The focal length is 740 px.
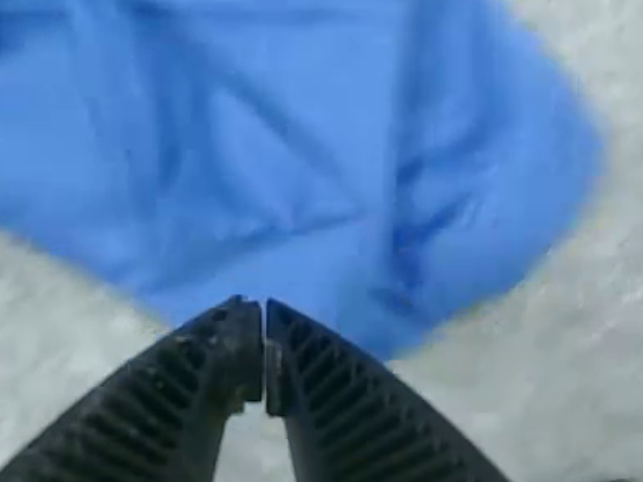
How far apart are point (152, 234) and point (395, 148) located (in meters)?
0.06

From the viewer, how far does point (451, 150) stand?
0.19m

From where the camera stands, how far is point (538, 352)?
216mm

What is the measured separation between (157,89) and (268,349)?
0.08 meters

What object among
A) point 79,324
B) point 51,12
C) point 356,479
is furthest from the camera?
point 79,324

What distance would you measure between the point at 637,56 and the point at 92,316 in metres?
0.16

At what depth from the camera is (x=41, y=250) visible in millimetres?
184

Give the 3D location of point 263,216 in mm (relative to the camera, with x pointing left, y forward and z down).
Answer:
(14, 180, -6)

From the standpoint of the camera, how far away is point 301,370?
0.12m

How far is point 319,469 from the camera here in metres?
0.10

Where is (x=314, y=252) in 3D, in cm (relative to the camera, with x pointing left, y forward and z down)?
(0.2, 18.3, 0.3)

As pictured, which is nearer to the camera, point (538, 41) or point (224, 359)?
point (224, 359)

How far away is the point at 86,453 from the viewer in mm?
94

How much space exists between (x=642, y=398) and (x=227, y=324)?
15.3 cm

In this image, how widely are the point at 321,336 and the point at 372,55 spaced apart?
0.08 meters

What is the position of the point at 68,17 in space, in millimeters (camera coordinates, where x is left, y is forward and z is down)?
(57, 166, -50)

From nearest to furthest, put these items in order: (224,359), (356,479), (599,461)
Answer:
(356,479) < (224,359) < (599,461)

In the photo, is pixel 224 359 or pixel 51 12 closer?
pixel 224 359

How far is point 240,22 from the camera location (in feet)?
0.57

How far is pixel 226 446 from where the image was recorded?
0.681ft

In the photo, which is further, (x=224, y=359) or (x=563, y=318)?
(x=563, y=318)

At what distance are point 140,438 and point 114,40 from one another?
103mm

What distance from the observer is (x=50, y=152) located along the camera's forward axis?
0.552 ft
